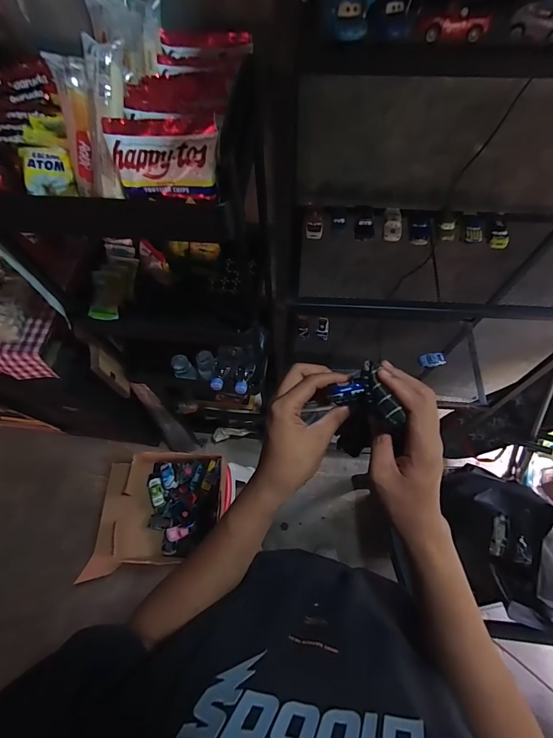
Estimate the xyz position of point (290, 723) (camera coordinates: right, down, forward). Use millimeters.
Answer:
(8, 204, 195)

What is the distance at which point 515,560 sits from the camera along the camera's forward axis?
76.2 centimetres

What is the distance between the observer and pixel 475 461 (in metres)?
1.357

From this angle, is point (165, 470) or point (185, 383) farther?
point (185, 383)

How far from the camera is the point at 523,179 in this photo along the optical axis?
635 mm

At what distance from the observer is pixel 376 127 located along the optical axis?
58.6cm

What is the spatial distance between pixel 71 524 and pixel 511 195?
1.673 metres

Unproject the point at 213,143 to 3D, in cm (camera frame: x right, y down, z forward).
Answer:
(-7.2, -25.5, 38.4)

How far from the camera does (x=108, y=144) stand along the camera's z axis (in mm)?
388

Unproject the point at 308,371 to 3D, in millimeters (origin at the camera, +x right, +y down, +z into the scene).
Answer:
(34, 2, 354)

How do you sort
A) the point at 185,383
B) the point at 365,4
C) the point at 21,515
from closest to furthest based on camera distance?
the point at 365,4, the point at 185,383, the point at 21,515

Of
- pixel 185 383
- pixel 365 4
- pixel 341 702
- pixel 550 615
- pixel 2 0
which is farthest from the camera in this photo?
pixel 185 383

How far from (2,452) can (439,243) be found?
190.9 cm

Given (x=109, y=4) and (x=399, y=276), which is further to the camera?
(x=399, y=276)

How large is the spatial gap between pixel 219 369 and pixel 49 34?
2.249 feet

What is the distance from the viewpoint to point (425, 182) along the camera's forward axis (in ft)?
2.142

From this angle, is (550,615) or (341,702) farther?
(550,615)

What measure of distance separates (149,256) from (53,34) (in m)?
0.349

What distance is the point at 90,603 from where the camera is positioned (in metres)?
1.161

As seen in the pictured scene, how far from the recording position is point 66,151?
0.424 metres

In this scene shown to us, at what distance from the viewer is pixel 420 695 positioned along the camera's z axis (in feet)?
0.783

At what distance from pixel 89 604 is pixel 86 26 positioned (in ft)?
4.937

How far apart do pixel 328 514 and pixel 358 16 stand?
1.348 m
